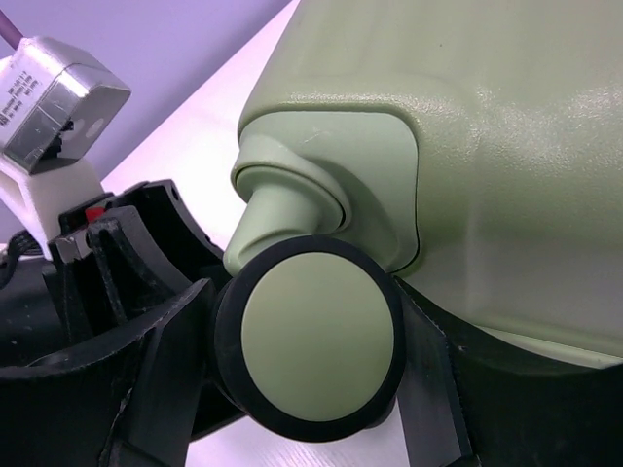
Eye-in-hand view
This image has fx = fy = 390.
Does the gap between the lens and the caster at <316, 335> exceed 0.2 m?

nope

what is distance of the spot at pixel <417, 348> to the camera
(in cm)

About 10.1 cm from the camera.

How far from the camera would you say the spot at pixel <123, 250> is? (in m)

Somewhere near 0.133 m.

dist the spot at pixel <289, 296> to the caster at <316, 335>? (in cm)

I get 1.4 cm.

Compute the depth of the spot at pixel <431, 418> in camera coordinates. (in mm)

89 mm or so.

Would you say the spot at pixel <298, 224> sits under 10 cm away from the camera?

nope

